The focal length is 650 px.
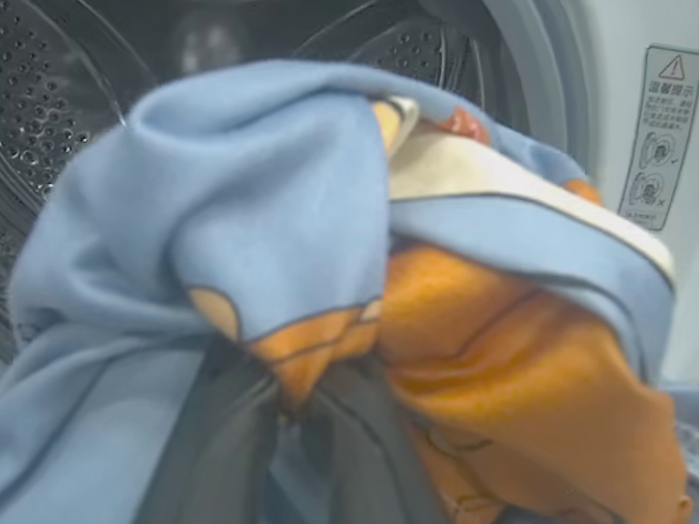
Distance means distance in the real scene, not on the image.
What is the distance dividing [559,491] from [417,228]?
51 millimetres

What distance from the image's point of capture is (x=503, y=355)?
0.093 metres

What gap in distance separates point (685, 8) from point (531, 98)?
0.069 metres

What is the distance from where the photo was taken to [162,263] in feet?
0.293

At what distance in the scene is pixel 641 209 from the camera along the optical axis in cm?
30.1

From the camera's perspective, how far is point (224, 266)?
0.084 m

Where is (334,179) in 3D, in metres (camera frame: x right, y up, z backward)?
(-0.002, 0.011, -0.086)

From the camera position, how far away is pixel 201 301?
0.278 ft

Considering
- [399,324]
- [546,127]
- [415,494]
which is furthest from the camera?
[546,127]

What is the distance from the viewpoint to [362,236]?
0.280 ft

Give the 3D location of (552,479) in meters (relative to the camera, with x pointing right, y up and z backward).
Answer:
(0.032, -0.034, -0.109)

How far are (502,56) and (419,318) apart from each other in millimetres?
204

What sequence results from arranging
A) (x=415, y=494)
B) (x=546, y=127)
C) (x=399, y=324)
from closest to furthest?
1. (x=415, y=494)
2. (x=399, y=324)
3. (x=546, y=127)

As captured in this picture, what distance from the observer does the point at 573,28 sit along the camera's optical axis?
252 millimetres

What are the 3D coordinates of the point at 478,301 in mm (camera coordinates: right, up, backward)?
(17, -5, -91)

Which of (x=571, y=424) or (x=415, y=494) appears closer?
(x=415, y=494)

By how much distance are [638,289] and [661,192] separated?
0.234 meters

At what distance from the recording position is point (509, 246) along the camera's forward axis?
0.090 metres

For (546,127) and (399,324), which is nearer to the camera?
(399,324)

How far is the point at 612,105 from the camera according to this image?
0.896 ft

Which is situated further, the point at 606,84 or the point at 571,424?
the point at 606,84

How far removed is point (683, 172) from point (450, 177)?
241mm

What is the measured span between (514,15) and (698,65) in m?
0.087
